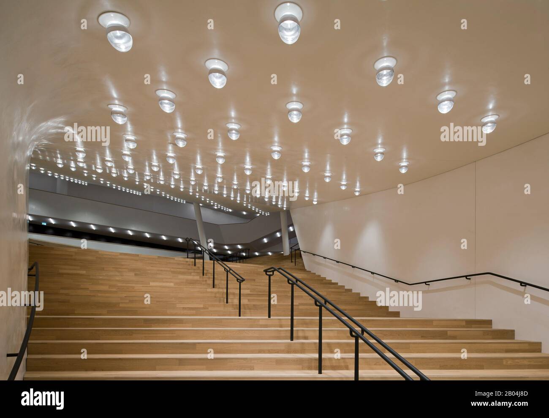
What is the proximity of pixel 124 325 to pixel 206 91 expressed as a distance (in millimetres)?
3909

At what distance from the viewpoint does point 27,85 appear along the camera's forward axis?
395 centimetres

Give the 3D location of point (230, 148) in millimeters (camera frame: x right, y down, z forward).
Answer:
(-856, -1172, 7434)

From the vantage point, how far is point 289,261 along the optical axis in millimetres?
16453

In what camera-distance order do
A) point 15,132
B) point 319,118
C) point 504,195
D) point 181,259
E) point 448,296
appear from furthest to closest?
point 181,259 > point 448,296 > point 504,195 > point 319,118 > point 15,132

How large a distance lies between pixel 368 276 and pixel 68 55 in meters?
9.28

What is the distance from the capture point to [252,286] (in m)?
10.4

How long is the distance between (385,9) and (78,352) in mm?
5255

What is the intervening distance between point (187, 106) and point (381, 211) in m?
6.85

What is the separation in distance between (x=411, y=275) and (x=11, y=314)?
8236 mm

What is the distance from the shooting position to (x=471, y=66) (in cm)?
414

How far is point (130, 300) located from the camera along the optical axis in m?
7.77

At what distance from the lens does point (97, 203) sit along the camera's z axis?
1812 cm

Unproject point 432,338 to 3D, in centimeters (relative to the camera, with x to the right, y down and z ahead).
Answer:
(270, 221, 654)

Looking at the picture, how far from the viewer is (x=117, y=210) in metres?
18.7

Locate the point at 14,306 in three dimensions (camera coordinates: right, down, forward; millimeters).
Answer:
(-2746, 1030, 4047)

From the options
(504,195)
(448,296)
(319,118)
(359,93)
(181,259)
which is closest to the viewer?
(359,93)

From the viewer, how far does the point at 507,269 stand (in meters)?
6.79

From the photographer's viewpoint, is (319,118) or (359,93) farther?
(319,118)

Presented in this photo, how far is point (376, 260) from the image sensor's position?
10711 mm

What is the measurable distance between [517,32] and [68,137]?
7.14 m
